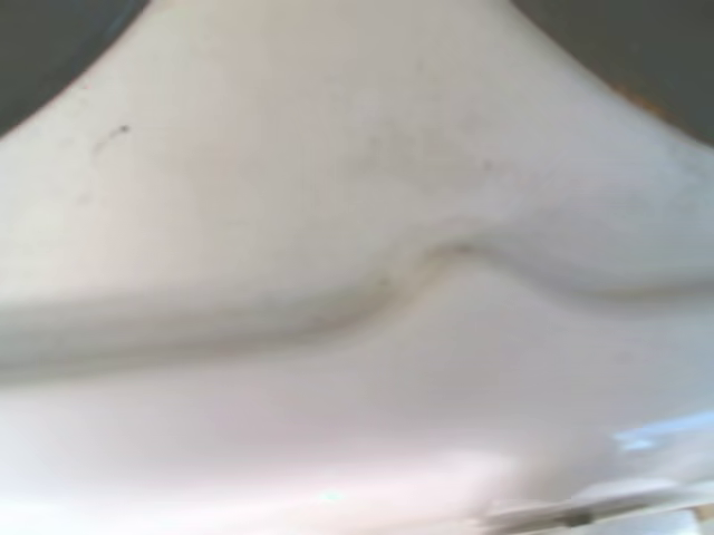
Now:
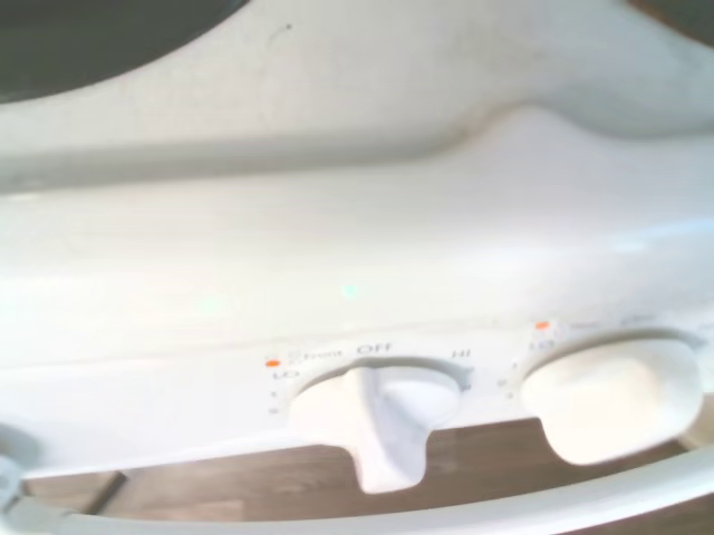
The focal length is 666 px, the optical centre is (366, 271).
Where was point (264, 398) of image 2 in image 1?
out of view
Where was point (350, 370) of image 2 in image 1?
out of view
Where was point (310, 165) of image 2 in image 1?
[156, 339]
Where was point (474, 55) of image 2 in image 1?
[400, 169]
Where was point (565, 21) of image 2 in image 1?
[528, 120]
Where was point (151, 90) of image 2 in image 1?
out of view
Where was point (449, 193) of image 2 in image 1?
[357, 390]
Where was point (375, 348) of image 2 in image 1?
out of view
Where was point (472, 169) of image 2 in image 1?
[391, 354]
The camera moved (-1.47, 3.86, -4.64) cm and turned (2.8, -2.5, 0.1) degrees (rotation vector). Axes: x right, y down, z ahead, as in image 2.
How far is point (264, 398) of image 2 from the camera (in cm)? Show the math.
Match in image 1: out of view, so can't triangulate
Estimated depth ≈ 19.2 cm
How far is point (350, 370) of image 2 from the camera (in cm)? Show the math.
Match in image 1: out of view, so can't triangulate
Estimated depth ≈ 17.7 cm
